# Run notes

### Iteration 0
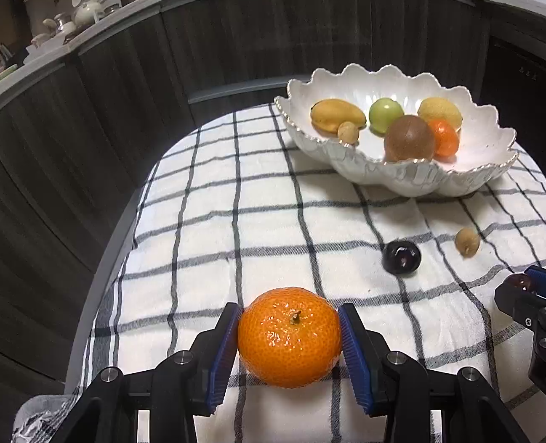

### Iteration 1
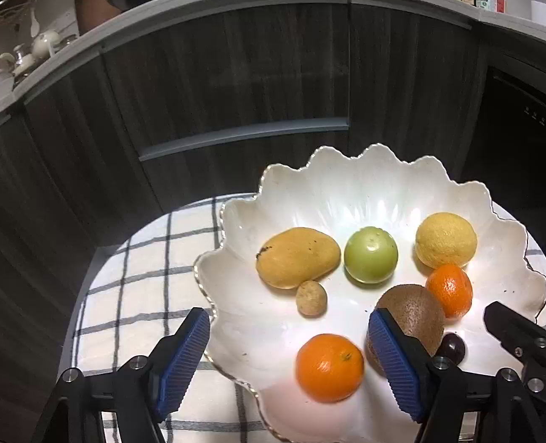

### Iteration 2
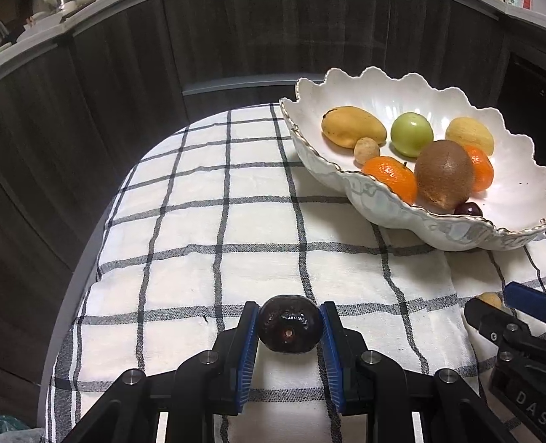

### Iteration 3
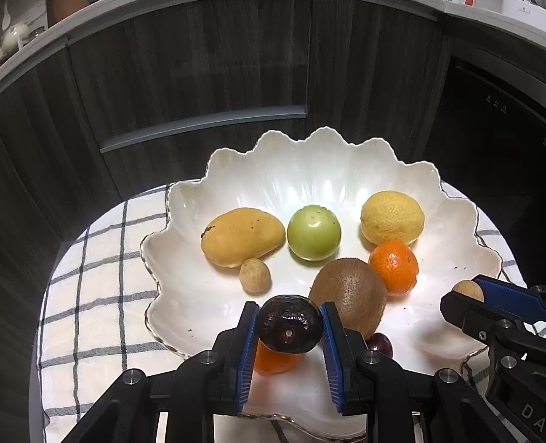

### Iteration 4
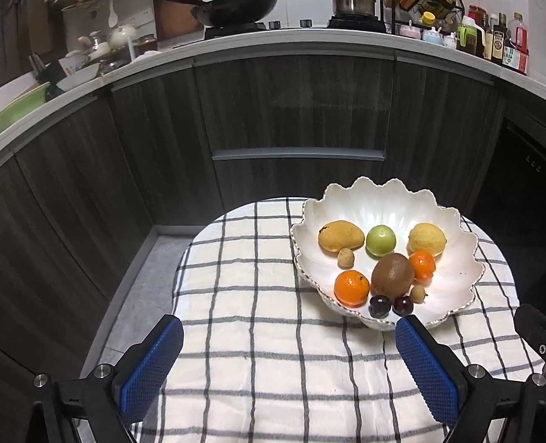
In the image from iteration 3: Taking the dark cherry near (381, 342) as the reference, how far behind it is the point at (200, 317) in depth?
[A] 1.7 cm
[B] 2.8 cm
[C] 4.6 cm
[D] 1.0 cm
[B] 2.8 cm
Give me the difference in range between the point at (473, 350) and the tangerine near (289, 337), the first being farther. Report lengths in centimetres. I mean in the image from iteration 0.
3.1 cm.
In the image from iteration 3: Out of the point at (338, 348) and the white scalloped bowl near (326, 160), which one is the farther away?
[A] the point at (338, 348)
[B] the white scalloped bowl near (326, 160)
[B] the white scalloped bowl near (326, 160)
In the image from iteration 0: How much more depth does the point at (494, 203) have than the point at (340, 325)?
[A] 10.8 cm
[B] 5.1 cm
[A] 10.8 cm
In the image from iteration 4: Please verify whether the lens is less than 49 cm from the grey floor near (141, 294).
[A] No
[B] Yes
[A] No
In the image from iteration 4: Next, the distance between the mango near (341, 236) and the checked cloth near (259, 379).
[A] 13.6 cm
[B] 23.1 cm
[B] 23.1 cm
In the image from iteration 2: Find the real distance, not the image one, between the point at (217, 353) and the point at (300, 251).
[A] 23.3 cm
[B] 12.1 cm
[B] 12.1 cm
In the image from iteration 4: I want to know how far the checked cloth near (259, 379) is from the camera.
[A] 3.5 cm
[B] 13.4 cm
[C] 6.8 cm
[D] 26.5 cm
[D] 26.5 cm
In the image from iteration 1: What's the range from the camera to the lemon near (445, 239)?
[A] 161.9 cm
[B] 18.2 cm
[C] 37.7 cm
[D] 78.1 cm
[B] 18.2 cm
